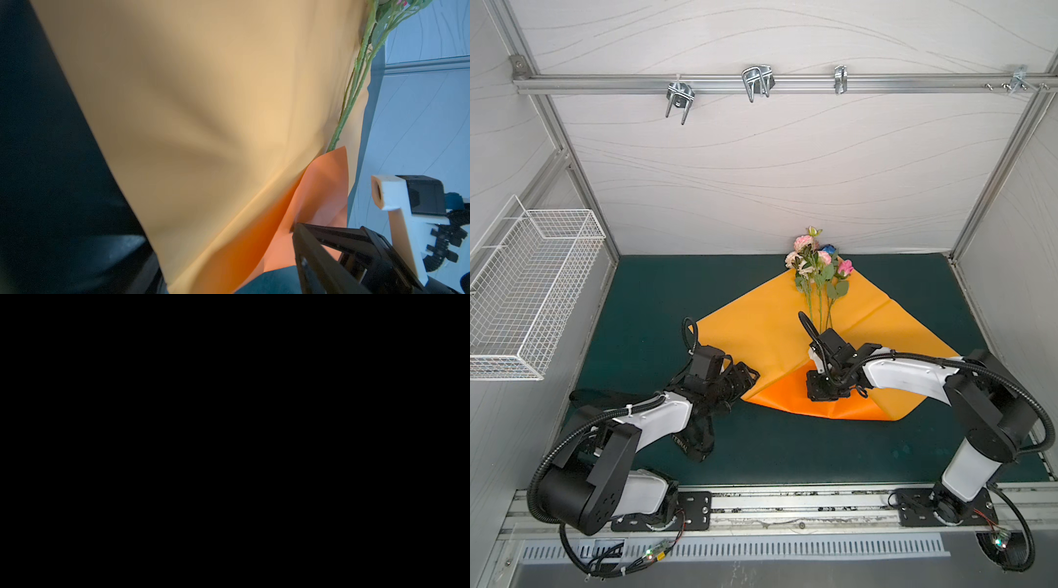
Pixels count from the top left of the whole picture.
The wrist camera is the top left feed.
Compute the distance between the fingertips and the thin stems at pixel [356, 84]. Give it in inches. Leave out the unit.
Answer:
11.4
